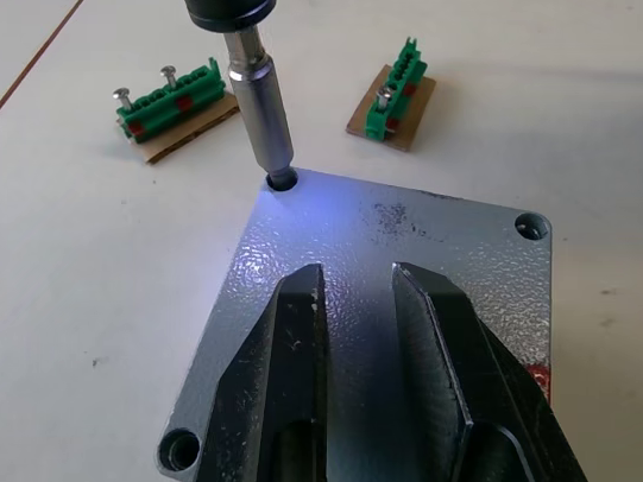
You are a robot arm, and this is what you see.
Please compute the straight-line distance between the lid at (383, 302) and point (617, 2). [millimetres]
Somewhere around 242 mm.
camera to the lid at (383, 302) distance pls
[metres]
The depth is 0.102 m.
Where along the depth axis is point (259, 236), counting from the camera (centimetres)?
Somewhere near 11.3 cm.
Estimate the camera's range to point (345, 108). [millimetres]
That's 210 mm.
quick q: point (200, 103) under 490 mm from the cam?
Yes
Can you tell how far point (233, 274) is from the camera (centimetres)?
That's 10.8 cm.
